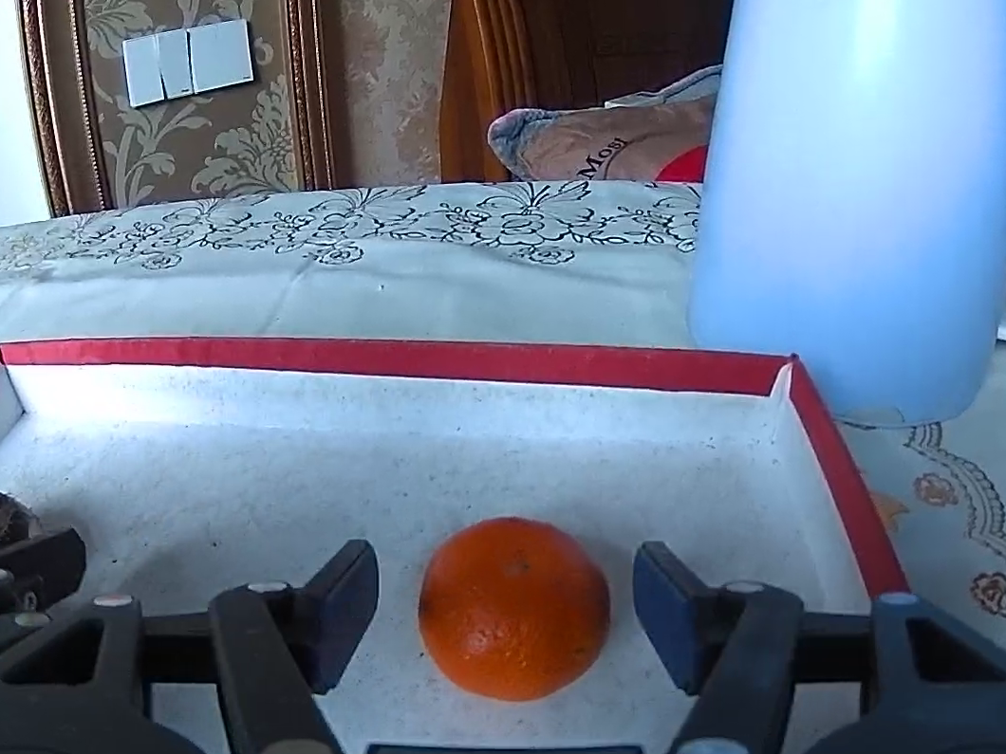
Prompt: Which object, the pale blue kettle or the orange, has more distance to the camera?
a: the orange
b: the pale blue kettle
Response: b

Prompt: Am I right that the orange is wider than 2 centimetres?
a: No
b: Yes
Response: b

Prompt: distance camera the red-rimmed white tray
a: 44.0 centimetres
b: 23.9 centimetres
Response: b

